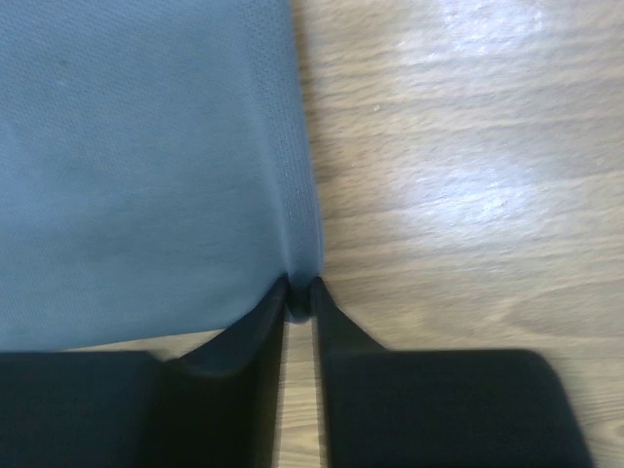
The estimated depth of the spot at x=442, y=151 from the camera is one hundred twenty-eight millimetres.
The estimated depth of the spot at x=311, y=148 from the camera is one hundred thirty-one millimetres.
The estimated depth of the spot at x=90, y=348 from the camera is one hundred sixty-nine millimetres.
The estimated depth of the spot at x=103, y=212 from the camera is one hundred thirty-nine millimetres.
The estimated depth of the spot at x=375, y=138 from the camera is one hundred twenty-eight millimetres.
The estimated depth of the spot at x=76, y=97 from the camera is one hundred twenty-three millimetres.
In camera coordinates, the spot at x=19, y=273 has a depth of one hundred forty-eight millimetres.
